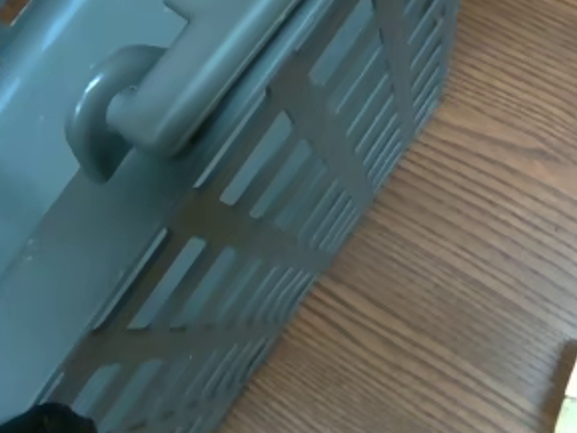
Question: Could you estimate how far pixel (568, 376) is from the camera? Tell me briefly.
Answer: 31.9 cm, roughly.

Question: How far does the camera sit from pixel (326, 360)? Tell me briefly.
Answer: I'd estimate 35.7 cm.

Question: Under 70 cm from the camera, pixel (368, 228)?
Answer: Yes.

Question: Say how far pixel (64, 44) is from pixel (456, 272). Tell me briefly.
Answer: They're about 27.1 cm apart.

